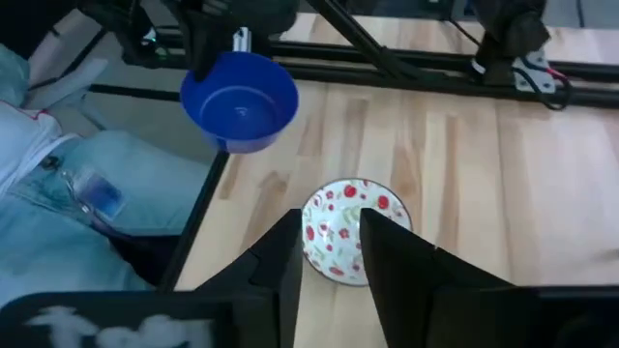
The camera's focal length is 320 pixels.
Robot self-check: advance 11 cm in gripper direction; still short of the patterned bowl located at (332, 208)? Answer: yep
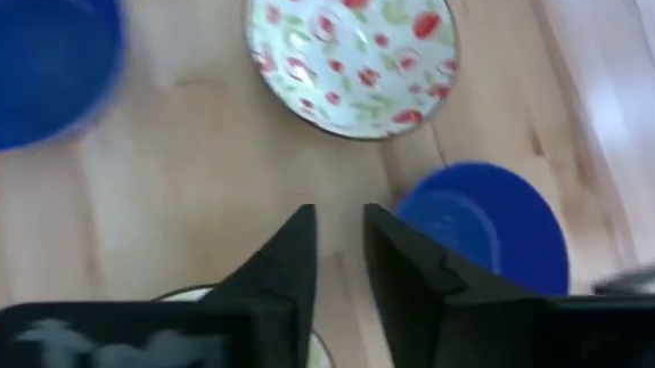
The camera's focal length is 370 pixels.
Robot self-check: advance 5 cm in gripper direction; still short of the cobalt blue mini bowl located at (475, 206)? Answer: yep
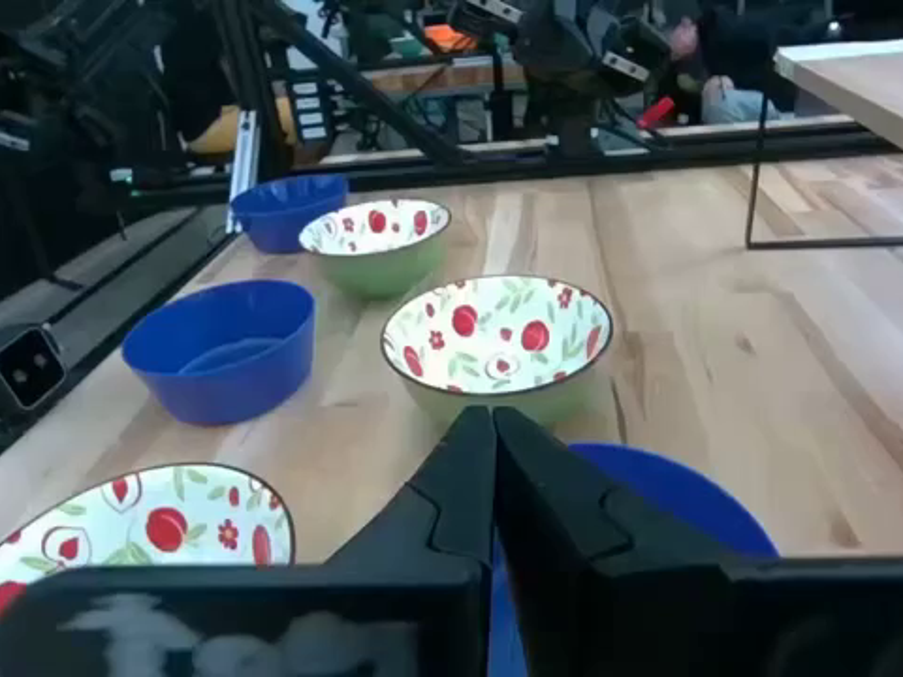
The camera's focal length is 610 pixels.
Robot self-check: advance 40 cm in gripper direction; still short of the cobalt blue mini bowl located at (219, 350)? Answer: nope
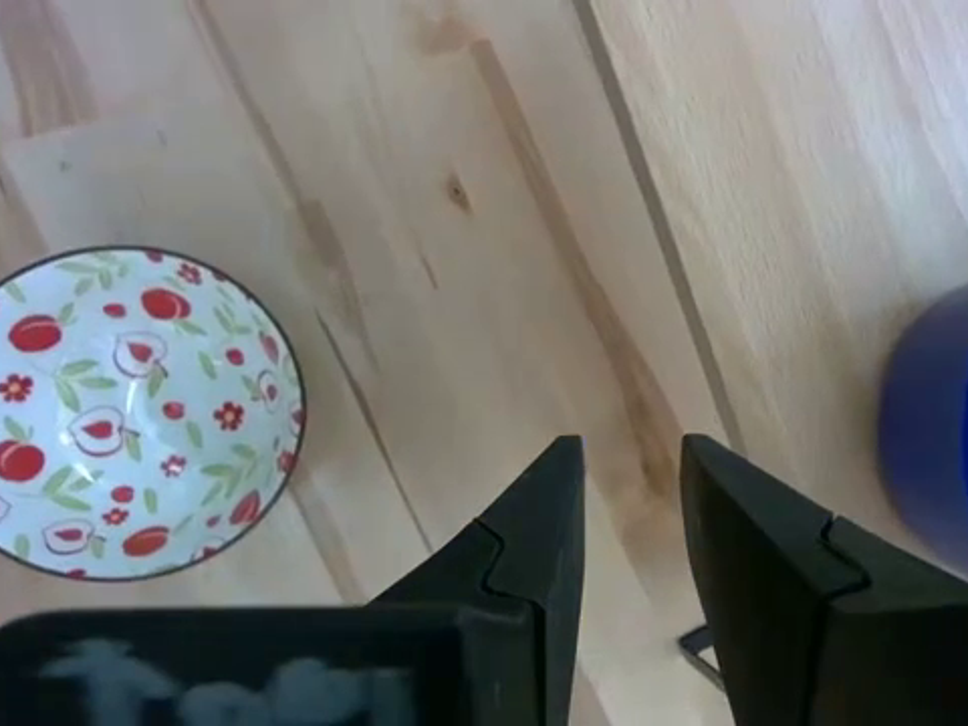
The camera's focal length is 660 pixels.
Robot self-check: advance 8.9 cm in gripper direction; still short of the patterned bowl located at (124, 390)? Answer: yep
